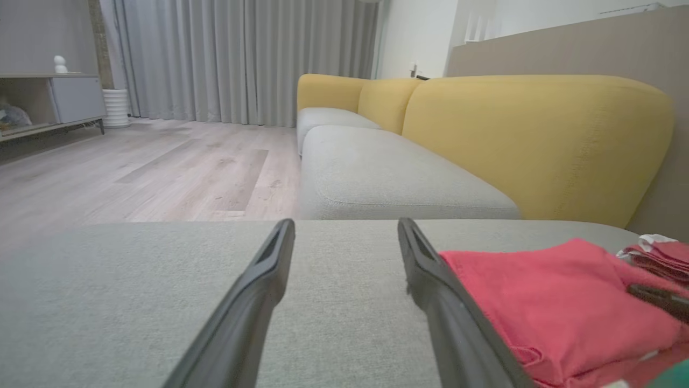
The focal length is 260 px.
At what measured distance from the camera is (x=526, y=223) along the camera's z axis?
0.482m

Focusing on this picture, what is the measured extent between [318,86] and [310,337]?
2.757 m

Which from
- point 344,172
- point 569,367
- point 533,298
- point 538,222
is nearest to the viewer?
point 569,367

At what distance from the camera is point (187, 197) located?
4.194 ft

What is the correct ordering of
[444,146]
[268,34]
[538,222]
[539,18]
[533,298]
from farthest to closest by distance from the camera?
[268,34], [539,18], [444,146], [538,222], [533,298]

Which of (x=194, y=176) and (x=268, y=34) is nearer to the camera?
(x=194, y=176)

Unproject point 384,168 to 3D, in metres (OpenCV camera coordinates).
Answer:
(0.112, -0.105, 0.743)

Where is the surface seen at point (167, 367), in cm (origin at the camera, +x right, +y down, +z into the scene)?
(-12.1, 11.1, 17.3)

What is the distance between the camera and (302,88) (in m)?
2.646

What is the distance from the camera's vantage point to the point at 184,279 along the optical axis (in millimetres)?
254

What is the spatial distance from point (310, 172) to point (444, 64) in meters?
1.451

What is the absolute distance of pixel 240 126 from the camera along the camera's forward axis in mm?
3143

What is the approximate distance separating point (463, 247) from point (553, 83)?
2.230 feet

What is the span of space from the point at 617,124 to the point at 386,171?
1.777ft

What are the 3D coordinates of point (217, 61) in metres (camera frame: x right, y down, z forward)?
(-1.496, -1.705, 3.053)

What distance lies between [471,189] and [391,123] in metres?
1.170

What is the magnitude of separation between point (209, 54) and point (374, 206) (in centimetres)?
342.7

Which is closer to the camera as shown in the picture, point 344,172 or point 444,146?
point 344,172

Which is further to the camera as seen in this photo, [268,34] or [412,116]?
[268,34]

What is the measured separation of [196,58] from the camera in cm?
300.5

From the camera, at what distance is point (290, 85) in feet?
10.796

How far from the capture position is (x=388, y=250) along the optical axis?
330 mm

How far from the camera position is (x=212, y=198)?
4.249ft
